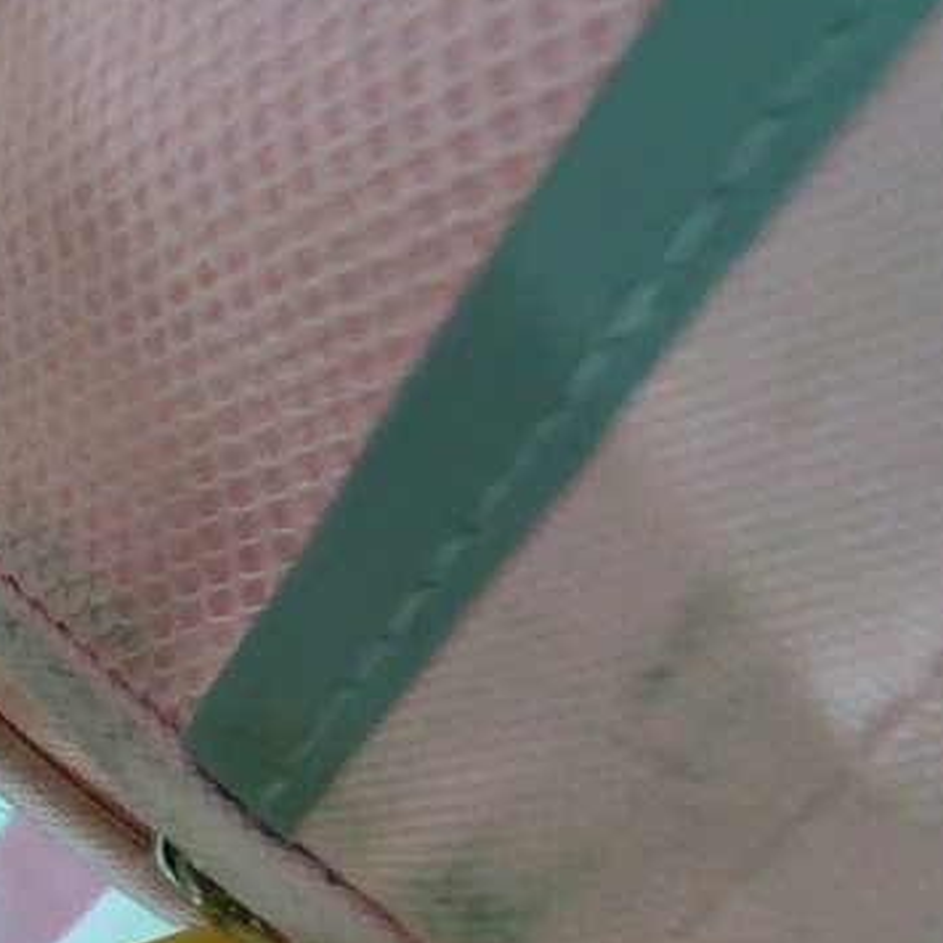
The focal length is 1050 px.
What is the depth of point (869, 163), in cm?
5.6
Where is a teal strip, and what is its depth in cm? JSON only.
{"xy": [604, 383], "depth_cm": 6.1}
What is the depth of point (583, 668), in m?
0.067
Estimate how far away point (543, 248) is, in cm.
6.1
